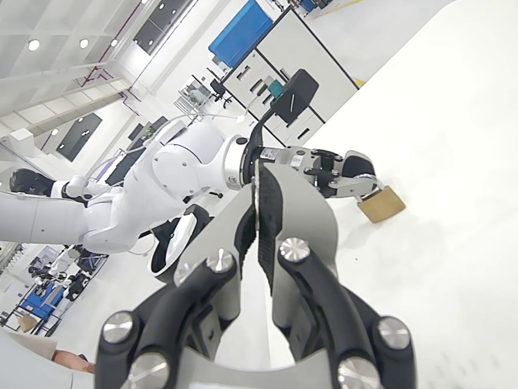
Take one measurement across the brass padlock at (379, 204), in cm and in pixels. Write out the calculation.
Real size ≈ 4.3 cm
Edge pixels: (367, 216), (394, 192)
Apparent size = √((394 - 367)² + (216 - 192)²) = 36 px
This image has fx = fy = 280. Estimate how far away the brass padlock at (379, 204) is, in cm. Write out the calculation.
Depth = focal length · real size / apparent size = 280 · 4.3 / 36 = 33.4 cm
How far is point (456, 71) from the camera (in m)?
0.410
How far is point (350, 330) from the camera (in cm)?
6.4
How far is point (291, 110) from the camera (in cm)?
31.0
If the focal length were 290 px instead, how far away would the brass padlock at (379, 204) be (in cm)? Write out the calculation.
Depth = focal length · real size / apparent size = 290 · 4.3 / 36 = 34.6 cm
